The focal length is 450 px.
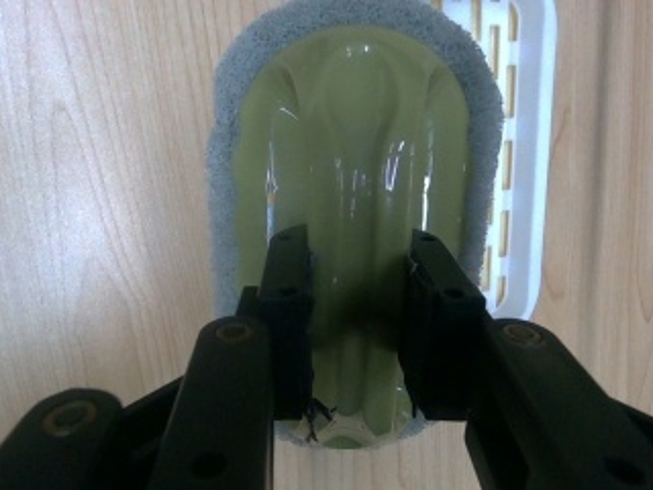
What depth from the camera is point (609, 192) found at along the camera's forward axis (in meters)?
0.237

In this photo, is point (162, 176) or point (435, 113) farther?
point (162, 176)

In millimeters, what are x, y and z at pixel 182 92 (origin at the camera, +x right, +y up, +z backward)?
(-56, 60, -171)

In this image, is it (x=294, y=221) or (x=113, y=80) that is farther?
(x=113, y=80)

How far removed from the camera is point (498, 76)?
0.631 ft

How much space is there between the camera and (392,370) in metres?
0.097

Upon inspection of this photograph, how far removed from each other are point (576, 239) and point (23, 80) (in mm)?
261

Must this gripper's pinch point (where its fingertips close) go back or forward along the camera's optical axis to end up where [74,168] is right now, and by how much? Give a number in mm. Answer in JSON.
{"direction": "forward", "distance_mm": 53}

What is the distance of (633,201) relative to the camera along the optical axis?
24.2cm

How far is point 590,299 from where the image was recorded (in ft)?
0.816

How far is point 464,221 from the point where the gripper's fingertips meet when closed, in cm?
3.7

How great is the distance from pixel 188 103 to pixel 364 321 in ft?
0.405

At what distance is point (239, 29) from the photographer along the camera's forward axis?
172 mm

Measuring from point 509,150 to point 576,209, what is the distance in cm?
6.2

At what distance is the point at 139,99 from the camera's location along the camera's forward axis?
0.548 ft

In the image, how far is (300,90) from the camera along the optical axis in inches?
3.51

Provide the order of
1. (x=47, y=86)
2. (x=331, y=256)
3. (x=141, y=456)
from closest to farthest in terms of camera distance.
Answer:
(x=141, y=456) < (x=331, y=256) < (x=47, y=86)

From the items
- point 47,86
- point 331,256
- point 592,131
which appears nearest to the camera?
point 331,256

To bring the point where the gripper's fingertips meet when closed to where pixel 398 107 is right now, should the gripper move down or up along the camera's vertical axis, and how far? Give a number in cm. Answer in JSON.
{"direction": "up", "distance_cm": 3.4}

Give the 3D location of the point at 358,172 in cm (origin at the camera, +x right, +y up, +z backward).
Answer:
(0.6, 1.4, -8.9)

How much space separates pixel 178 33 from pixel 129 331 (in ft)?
0.400

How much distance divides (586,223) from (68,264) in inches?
9.77

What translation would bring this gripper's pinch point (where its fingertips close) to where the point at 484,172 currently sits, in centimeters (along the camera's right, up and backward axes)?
(3.8, 2.6, -0.7)

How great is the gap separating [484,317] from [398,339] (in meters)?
0.024

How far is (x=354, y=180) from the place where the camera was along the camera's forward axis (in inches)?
3.51

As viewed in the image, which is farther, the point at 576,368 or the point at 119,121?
the point at 119,121

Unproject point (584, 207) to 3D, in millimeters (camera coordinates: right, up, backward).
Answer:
(133, 20, -234)
